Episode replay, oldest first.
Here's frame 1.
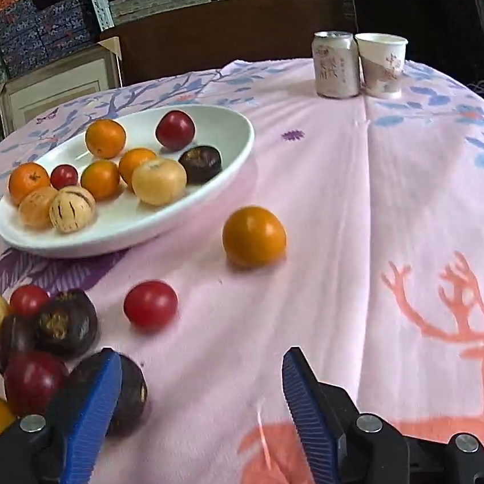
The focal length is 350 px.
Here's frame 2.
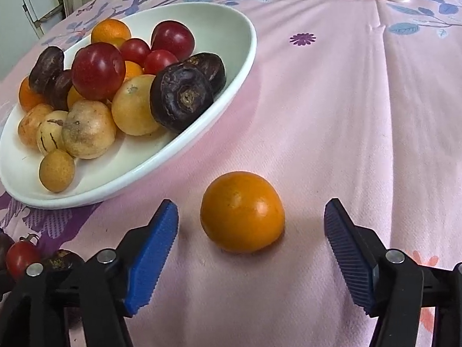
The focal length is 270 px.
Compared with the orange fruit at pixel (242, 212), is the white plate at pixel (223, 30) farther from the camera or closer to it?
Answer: Farther
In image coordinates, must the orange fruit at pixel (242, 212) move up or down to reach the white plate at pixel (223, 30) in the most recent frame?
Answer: Up
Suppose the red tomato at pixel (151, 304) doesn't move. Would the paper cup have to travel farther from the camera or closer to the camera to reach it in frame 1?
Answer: Closer
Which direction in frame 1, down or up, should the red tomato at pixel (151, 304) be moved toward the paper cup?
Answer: Up
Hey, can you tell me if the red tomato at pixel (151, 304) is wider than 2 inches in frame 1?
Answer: No
